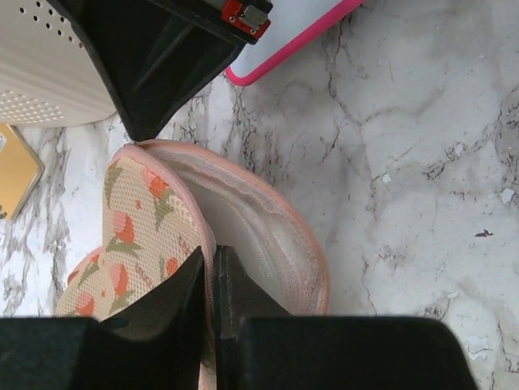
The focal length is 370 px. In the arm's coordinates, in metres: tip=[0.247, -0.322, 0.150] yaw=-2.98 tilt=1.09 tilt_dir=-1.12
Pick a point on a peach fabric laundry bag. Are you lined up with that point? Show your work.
Peach fabric laundry bag: at (186, 203)
Where the gripper would land if it went straight down: (308, 257)
Error right in the picture ≈ -0.007 m
Error up in the picture ≈ 0.020 m
Picture right, in the arm's axes = (cos(yaw), sin(yaw)) = (cos(-2.98), sin(-2.98)) = (-0.987, -0.161)
Picture up, in the arm's axes = (-sin(yaw), cos(yaw)) = (0.161, -0.987)
Move = error right × picture right + error up × picture up = -0.007 × (-0.987, -0.161) + 0.020 × (0.161, -0.987) = (0.010, -0.019) m
Target = tip + move = (0.247, -0.322) + (0.010, -0.019) = (0.257, -0.341) m
Distance to move = √(0.010² + (-0.019)²) = 0.021 m
Lined up (within 0.02 m)? 0.021 ≥ 0.02, so no
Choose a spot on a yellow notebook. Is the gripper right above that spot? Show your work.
Yellow notebook: at (8, 166)
Where the gripper would land if it went straight down: (308, 257)
Error right in the picture ≈ -0.354 m
Error up in the picture ≈ 0.108 m
Picture right, in the arm's axes = (cos(yaw), sin(yaw)) = (cos(-2.98), sin(-2.98)) = (-0.987, -0.161)
Picture up, in the arm's axes = (-sin(yaw), cos(yaw)) = (0.161, -0.987)
Move = error right × picture right + error up × picture up = -0.354 × (-0.987, -0.161) + 0.108 × (0.161, -0.987) = (0.367, -0.050) m
Target = tip + move = (0.247, -0.322) + (0.367, -0.050) = (0.614, -0.372) m
Distance to move = √(0.367² + (-0.050)²) = 0.370 m
Lined up (within 0.02 m)? 0.370 ≥ 0.02, so no
